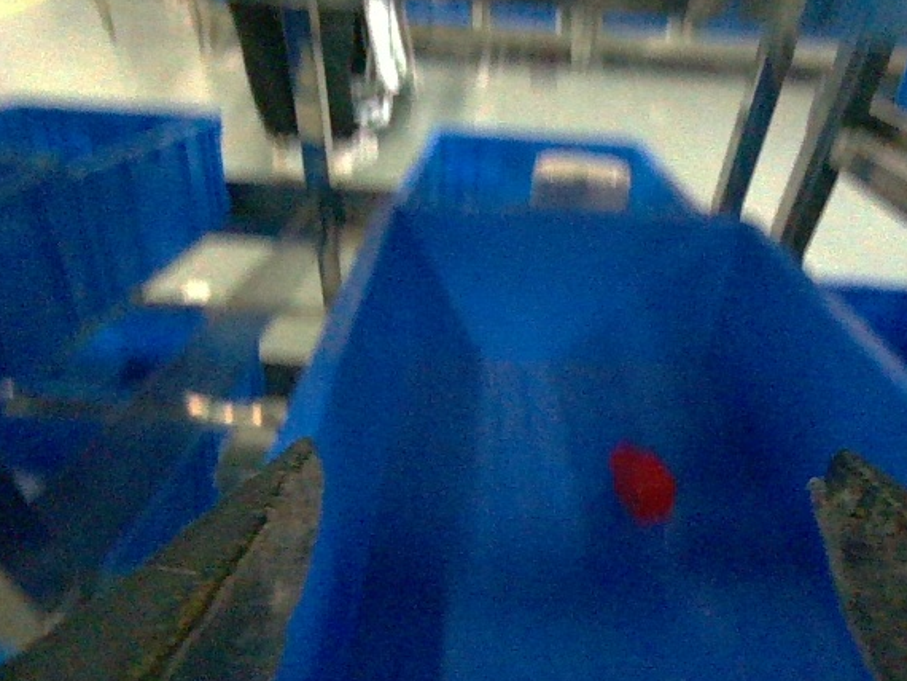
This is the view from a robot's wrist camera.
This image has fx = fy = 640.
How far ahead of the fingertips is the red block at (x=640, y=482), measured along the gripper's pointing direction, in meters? 0.283 meters.
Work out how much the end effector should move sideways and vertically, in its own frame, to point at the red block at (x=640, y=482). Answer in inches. Right: 3.4 inches and down: 11.1 inches.
